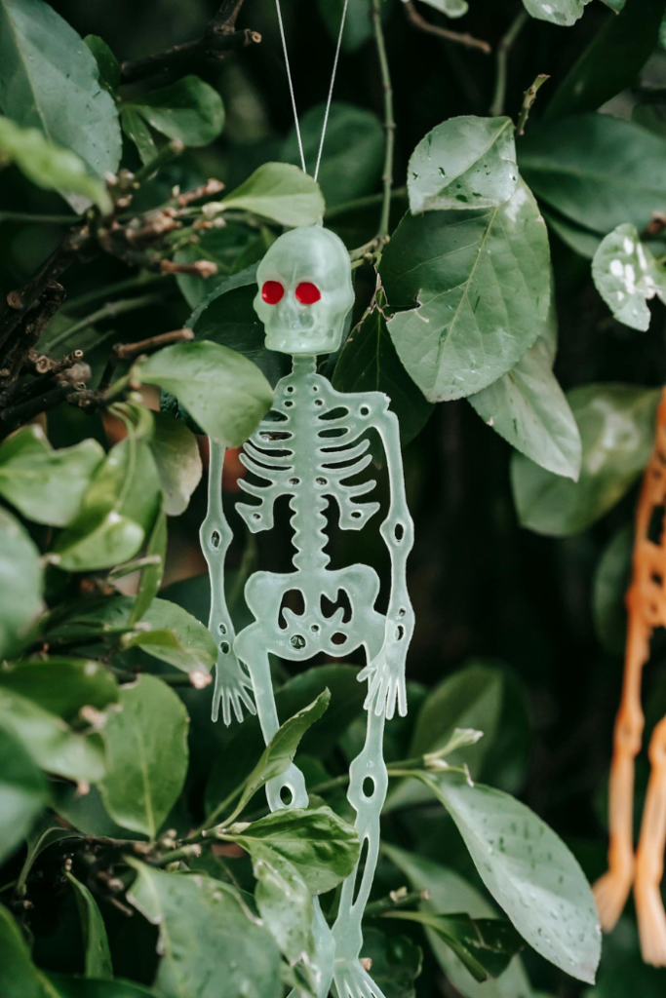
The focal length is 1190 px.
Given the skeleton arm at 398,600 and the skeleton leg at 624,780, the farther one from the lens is the skeleton leg.
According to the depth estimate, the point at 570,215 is 435mm from the camera.
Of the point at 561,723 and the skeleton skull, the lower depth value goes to the skeleton skull.
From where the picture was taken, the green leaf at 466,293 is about 377mm away.
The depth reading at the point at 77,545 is 300mm.
